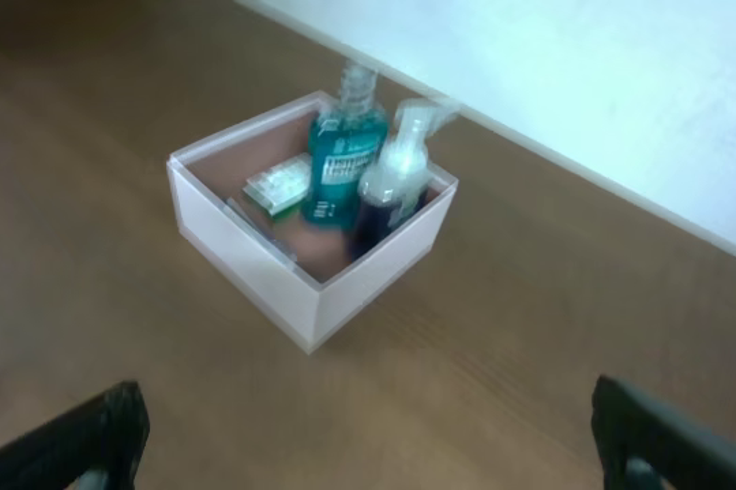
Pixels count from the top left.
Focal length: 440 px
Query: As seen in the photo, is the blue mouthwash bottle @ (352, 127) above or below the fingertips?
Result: above
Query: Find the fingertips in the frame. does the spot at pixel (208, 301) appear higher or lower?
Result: higher
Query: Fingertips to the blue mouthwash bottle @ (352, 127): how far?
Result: 13.1 in
